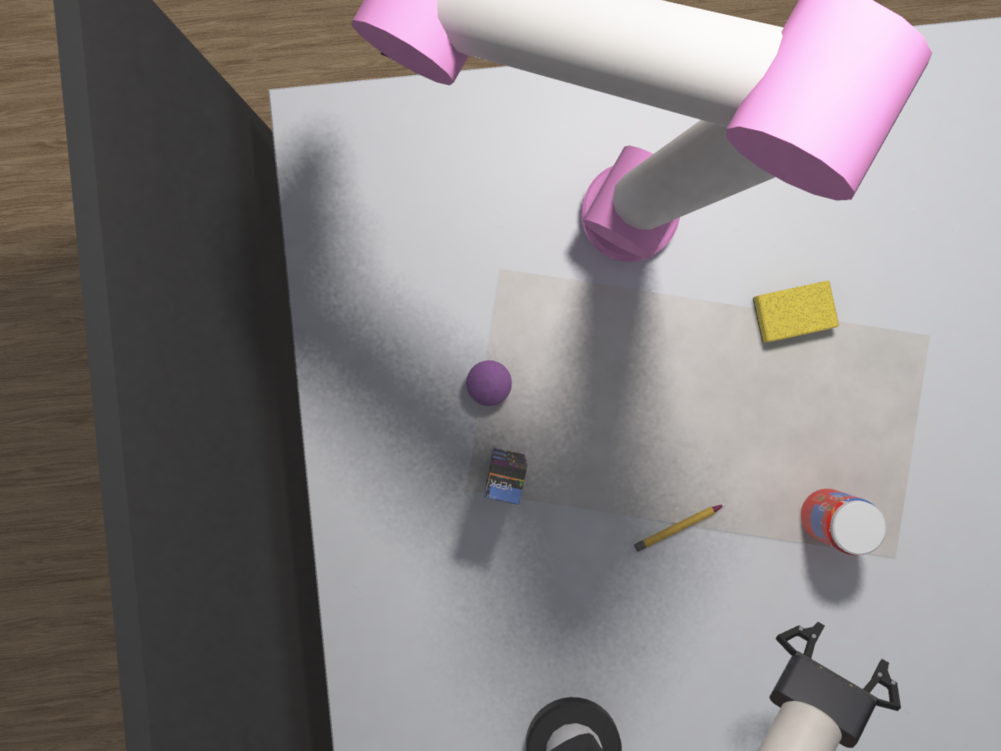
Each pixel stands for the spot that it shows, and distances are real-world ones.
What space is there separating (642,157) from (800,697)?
615mm

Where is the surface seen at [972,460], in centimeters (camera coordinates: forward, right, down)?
(156.4, 59.3, 10.6)

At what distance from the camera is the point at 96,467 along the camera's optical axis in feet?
7.241

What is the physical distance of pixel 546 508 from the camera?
5.130 ft

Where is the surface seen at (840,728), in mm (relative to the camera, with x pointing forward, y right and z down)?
(1240, 339, 351)

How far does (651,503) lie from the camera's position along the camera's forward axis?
5.123 ft

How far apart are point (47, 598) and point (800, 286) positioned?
144.4 cm

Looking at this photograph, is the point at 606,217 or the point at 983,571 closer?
the point at 606,217

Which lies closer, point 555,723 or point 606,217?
point 606,217

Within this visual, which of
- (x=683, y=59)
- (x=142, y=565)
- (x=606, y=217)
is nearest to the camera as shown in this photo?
(x=683, y=59)

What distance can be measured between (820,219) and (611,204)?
12.11 inches

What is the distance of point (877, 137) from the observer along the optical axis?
0.773 metres

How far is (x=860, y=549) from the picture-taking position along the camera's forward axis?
1.412 m

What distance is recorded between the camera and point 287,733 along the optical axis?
152.4 cm

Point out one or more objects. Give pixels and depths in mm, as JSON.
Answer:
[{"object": "box", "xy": [505, 476], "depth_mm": 1375}, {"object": "jar", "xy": [843, 521], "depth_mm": 1413}]

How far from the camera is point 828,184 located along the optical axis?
0.795m

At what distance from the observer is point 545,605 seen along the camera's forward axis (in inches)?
61.54

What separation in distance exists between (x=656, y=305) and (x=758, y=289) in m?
0.131
